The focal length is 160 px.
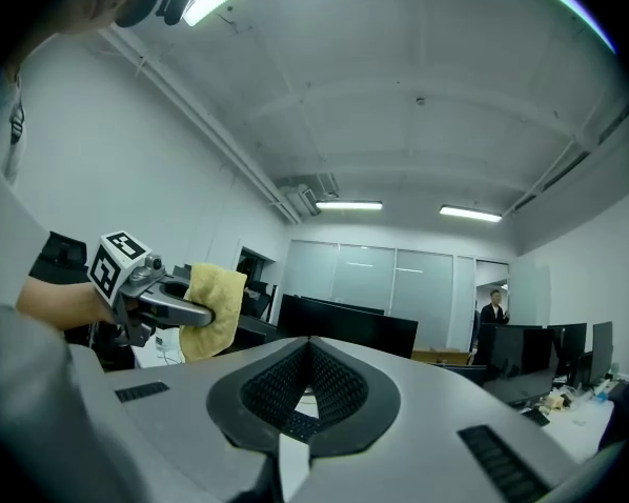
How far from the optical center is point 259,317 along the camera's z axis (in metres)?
2.11

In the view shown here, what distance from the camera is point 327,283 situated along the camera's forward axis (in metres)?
3.26

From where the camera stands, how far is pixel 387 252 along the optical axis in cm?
305.0

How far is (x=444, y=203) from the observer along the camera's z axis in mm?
2862

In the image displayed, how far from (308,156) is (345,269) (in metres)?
2.32

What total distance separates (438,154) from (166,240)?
4.08 meters

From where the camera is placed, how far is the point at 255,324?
2.992 feet

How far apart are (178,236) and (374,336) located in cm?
230.7

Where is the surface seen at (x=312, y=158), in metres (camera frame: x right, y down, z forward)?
(-0.030, -1.735, 2.729)

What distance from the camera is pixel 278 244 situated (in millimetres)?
3775

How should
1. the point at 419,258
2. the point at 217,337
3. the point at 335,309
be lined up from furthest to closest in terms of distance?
the point at 419,258 → the point at 335,309 → the point at 217,337

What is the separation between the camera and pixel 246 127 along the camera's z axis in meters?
2.11

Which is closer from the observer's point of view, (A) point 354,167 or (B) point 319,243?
(A) point 354,167

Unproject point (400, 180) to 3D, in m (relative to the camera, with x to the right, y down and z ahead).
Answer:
(1.737, -1.456, 2.866)

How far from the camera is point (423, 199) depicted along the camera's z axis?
306.8 cm

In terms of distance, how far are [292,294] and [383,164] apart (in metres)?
3.12

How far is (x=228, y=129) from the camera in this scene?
83.13 inches

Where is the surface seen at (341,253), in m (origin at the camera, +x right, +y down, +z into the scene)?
(0.574, 0.033, 3.365)

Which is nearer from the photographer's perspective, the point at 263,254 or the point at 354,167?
the point at 354,167

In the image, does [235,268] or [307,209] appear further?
[307,209]

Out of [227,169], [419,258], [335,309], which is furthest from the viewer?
[419,258]

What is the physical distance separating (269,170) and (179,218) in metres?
2.17

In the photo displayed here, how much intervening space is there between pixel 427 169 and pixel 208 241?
367.6 cm
